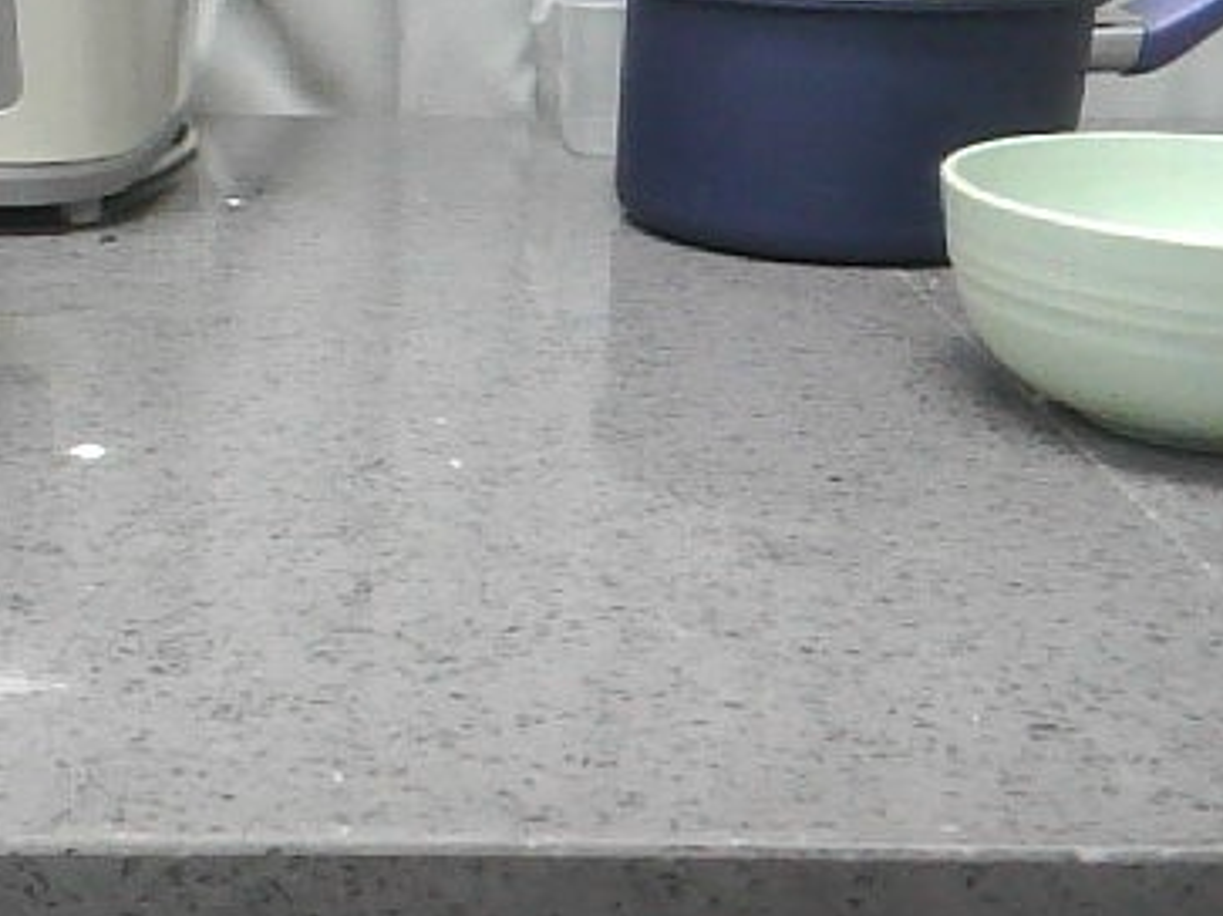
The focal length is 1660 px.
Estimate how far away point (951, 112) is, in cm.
52.6
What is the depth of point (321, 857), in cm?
24.5
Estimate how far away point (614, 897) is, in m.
0.25
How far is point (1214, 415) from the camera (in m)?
0.36
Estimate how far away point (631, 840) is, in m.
0.24
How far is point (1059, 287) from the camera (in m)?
0.36
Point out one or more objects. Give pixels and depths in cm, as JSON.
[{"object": "dark blue saucepan", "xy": [810, 89], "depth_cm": 52.5}]
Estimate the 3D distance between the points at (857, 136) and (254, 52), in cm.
44.8
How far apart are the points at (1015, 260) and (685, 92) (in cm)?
20.5
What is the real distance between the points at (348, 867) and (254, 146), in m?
0.72
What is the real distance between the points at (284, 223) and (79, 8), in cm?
33.2
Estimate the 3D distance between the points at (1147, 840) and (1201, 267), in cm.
15.1
